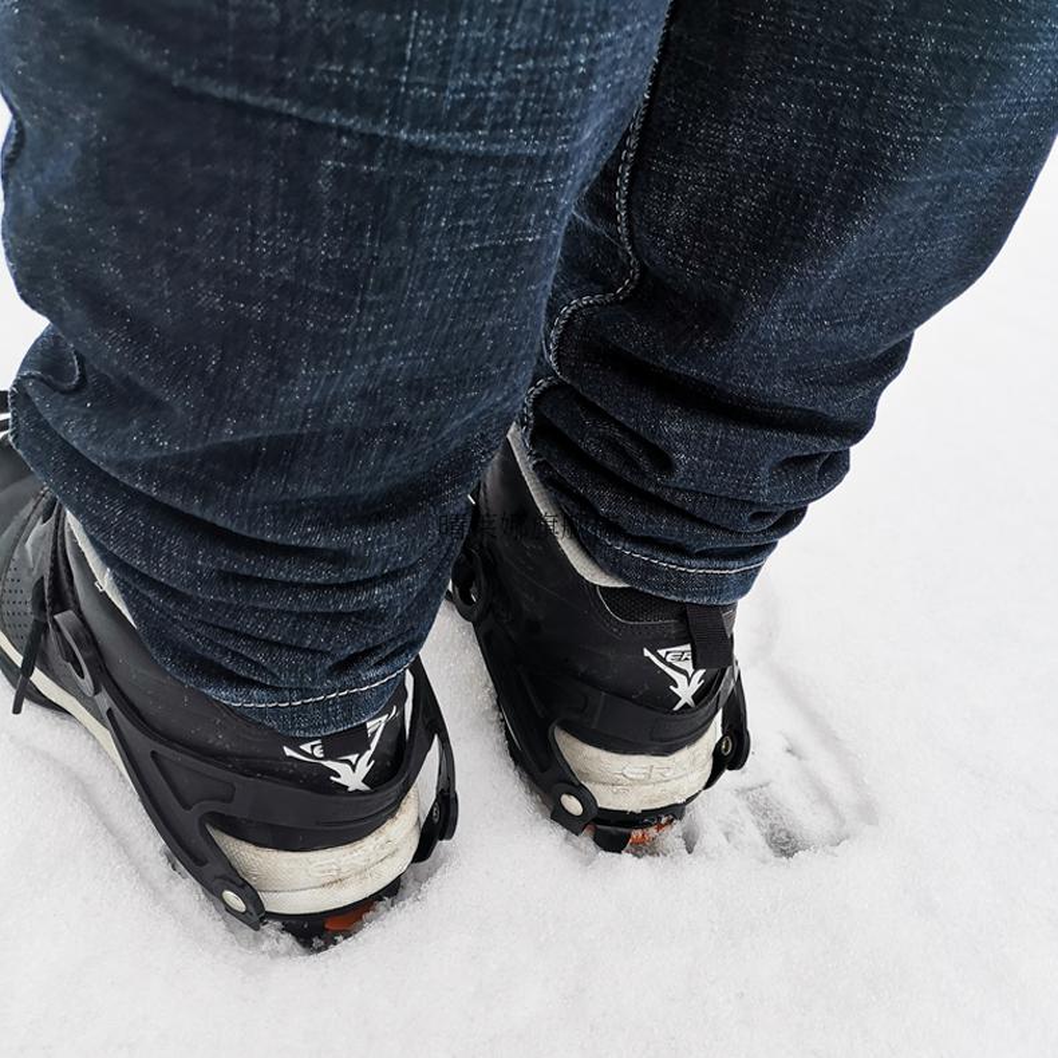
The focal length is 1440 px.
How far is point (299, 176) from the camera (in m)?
0.435
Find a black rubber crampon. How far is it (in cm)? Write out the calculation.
Position in the image: (224, 788)
Edges: (3, 671), (433, 848)
Size in pixels = √((433 − 3)² + (848 − 671)²) = 465 px
Actual size ≈ 19.9 cm
Distance = focal length × actual size / size in pixels = 1440 × 19.9 / 465 = 61.6 cm
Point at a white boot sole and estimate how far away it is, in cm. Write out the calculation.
Position in the image: (642, 772)
Edges: (573, 773), (711, 770)
Size in pixels = √((711 − 573)² + (773 − 770)²) = 138 px
Actual size ≈ 6.5 cm
Distance = focal length × actual size / size in pixels = 1440 × 6.5 / 138 = 67.8 cm
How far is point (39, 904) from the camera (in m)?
0.621
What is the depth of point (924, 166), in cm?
53.3
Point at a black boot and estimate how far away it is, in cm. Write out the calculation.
Position in the image: (593, 667)
Edges: (481, 486), (682, 812)
Size in pixels = √((682 − 481)² + (812 − 486)²) = 383 px
Actual size ≈ 17.9 cm
Distance = focal length × actual size / size in pixels = 1440 × 17.9 / 383 = 67.3 cm
